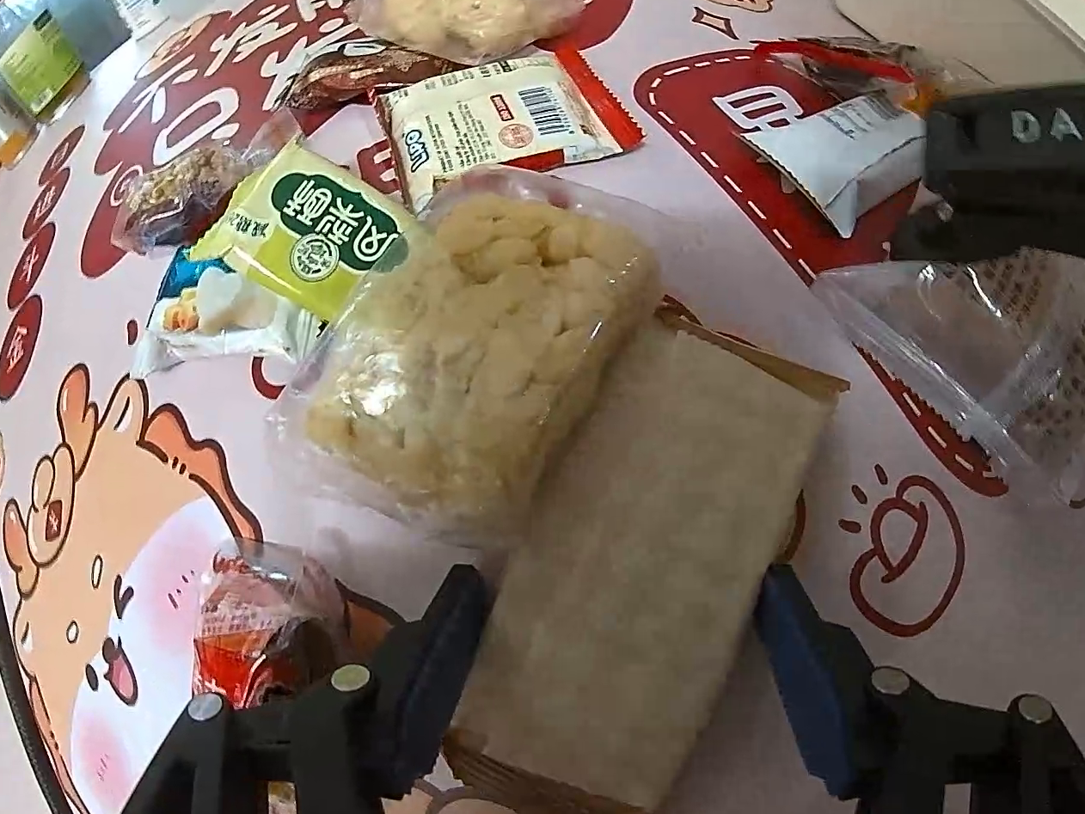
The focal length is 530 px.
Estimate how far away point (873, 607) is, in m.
0.125
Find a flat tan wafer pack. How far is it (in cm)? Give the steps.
Pixel: (651, 573)
Edges: (529, 531), (747, 626)
Apparent size = √((747 − 529)² + (626 − 531)²) = 238 px
True size ≈ 5.1 cm
Distance = focal length × true size / apparent size = 530 × 5.1 / 238 = 11.4 cm
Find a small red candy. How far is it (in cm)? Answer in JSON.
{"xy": [255, 633], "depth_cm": 8.8}
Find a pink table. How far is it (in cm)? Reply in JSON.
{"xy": [1002, 685], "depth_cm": 11.9}
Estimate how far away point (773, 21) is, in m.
0.197
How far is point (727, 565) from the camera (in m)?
0.108
